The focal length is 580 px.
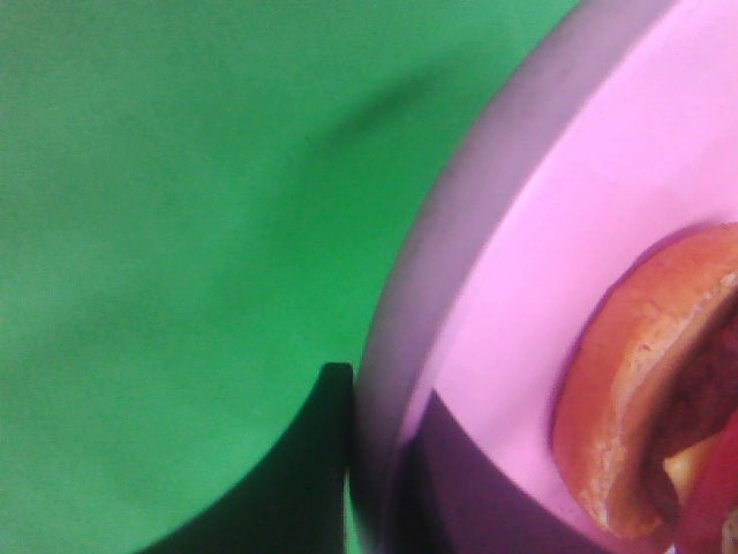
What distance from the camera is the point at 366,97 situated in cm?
25.8

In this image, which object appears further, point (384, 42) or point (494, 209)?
point (384, 42)

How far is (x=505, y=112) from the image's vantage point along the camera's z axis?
8.2 centimetres

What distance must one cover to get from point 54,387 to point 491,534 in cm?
19.4

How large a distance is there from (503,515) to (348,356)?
0.22 meters

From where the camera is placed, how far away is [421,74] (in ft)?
0.89

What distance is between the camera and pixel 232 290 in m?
0.24

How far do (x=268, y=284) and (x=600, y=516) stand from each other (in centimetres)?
15.8

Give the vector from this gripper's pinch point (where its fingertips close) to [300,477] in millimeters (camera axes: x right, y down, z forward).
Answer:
(-9, -3, -46)

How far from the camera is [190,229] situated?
22.5 cm

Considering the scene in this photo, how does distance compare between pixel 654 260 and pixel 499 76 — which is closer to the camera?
pixel 654 260

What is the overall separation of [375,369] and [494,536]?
29mm

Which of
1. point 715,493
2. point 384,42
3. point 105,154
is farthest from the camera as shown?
point 384,42

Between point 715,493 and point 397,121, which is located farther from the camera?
point 397,121

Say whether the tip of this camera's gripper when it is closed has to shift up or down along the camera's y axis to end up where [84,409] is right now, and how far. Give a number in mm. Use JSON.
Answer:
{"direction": "down", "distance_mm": 27}

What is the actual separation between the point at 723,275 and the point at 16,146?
0.20 m

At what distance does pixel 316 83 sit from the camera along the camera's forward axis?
0.24m

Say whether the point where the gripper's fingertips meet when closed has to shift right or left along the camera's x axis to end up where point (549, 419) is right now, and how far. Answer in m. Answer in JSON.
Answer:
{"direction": "right", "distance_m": 0.043}

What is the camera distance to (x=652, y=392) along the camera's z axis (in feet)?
0.42

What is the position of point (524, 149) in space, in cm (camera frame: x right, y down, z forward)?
(2.1, -1.4, 7.7)

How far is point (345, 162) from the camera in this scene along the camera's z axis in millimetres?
259

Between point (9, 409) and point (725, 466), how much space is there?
21.6 cm

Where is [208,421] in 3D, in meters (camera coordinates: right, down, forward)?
(-0.070, 0.072, 0.251)

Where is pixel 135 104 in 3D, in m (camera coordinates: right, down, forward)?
(-0.082, -0.053, 0.204)

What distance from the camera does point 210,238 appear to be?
231 mm

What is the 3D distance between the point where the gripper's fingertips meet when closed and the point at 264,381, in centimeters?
15.2

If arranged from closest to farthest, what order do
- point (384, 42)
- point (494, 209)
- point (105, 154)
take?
point (494, 209) < point (105, 154) < point (384, 42)
